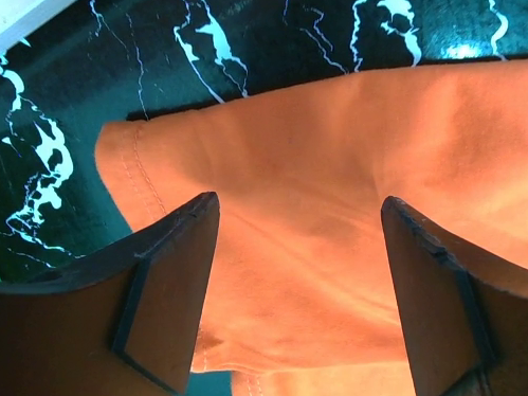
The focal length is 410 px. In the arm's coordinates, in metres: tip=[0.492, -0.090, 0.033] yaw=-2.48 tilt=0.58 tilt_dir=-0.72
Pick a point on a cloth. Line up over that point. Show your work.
Cloth: at (313, 160)
Going straight down, the gripper lands at: (303, 195)
Error right in the image ≈ 0.004 m
Error up in the image ≈ 0.015 m
Image right, in the arm's axes = (cos(yaw), sin(yaw)) = (cos(-2.48), sin(-2.48)) = (-0.789, -0.614)
Image up, in the arm's axes = (-sin(yaw), cos(yaw)) = (0.614, -0.789)
Move = error right × image right + error up × image up = 0.004 × (-0.789, -0.614) + 0.015 × (0.614, -0.789) = (0.006, -0.014) m
New position = tip + move = (0.492, -0.090) + (0.006, -0.014) = (0.498, -0.104) m
Distance to move = √(0.006² + (-0.014)²) = 0.015 m
Lined up before the move (within 0.02 m)? 0.015 < 0.02, so yes
